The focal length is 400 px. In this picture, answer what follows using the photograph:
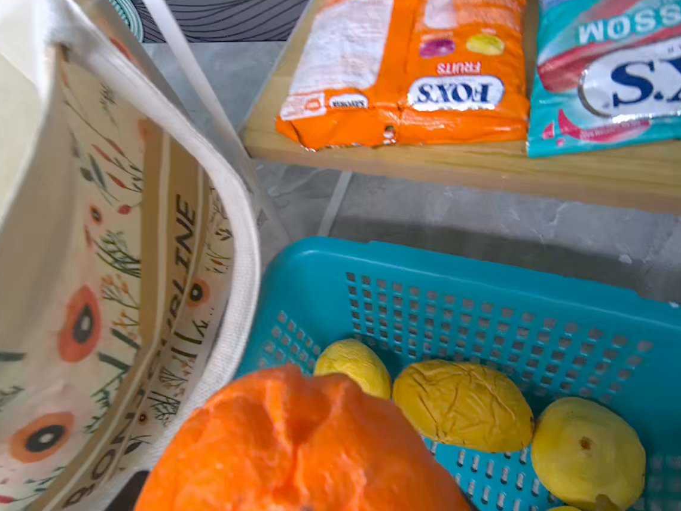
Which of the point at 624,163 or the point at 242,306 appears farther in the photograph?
the point at 242,306

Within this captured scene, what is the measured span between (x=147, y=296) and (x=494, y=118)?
0.207 metres

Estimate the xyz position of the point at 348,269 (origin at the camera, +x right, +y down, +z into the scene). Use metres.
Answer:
(0.004, 0.009, 0.270)

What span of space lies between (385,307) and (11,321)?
0.703 feet

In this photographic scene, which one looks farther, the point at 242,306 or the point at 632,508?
the point at 632,508

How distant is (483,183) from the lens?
0.210 metres

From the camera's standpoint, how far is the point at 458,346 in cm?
28.4

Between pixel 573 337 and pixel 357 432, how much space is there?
21.0 cm

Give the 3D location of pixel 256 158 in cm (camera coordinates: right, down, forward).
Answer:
(-5.5, -5.8, 25.4)

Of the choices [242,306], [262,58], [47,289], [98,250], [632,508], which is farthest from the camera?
[262,58]

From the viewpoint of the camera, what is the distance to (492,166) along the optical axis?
0.673 ft

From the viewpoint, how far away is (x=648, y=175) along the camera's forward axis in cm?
18.7

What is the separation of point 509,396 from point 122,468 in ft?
0.767

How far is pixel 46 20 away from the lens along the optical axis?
13.9 cm

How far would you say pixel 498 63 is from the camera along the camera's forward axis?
20.8 cm

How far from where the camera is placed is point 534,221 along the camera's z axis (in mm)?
369

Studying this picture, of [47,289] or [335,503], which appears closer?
[335,503]

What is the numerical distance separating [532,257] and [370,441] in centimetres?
32.0

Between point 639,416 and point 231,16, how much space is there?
650mm

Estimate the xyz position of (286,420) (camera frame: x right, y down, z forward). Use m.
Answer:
(-0.010, 0.027, 0.070)

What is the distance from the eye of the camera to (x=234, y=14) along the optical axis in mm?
602

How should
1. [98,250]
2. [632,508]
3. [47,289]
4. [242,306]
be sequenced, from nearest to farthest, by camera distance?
[47,289] → [98,250] → [242,306] → [632,508]

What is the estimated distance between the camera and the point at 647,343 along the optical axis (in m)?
0.224
